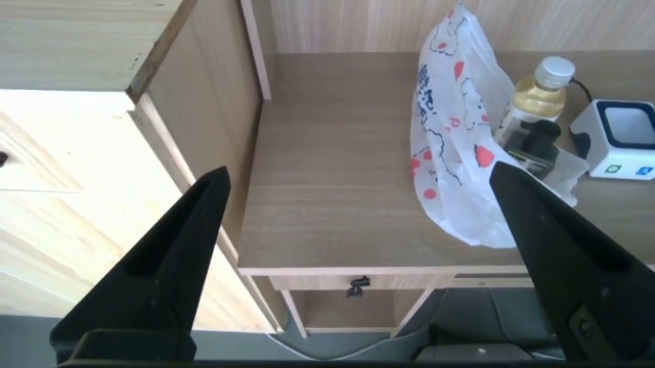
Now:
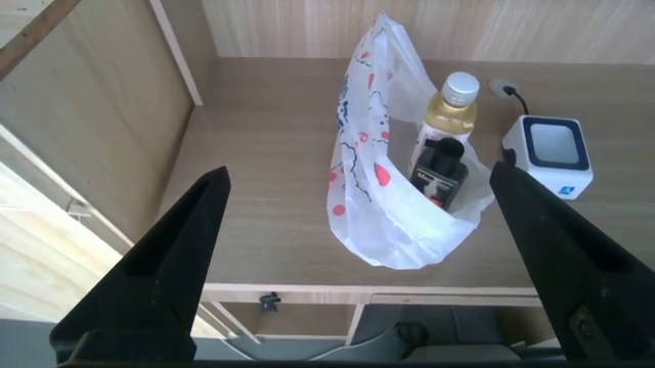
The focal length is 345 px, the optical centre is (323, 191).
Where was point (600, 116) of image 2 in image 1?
out of view
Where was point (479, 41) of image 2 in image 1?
[535, 31]
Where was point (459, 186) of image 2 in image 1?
[552, 167]
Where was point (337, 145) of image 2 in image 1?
[415, 134]
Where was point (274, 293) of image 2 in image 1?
[366, 277]
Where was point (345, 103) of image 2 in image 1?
[428, 92]
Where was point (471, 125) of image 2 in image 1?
[561, 107]
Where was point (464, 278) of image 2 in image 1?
hidden
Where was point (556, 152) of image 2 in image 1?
[633, 134]
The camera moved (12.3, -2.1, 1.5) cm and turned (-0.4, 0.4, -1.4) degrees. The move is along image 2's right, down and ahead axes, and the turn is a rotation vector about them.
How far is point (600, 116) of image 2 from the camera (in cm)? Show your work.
Same point in image 1: out of view, so can't triangulate
Estimated depth ≈ 63.3 cm
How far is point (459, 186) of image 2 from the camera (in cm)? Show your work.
Same point in image 1: (552, 167)
Lens distortion: small
With the camera's turn undone = (552, 167) rotated by (0.4, -0.4, 1.4) degrees = (549, 170)
Shift in x = 549 − 459 = 90 px
Pixels from centre = 549 − 323 = 226 px
Depth = (focal length × move right − pixels from centre × move ahead) ÷ shift = (345 × 12.3 − 226 × 1.5) ÷ 90 = (4243.5 − 339) ÷ 90 = 3904.5 ÷ 90 = 43.4 cm
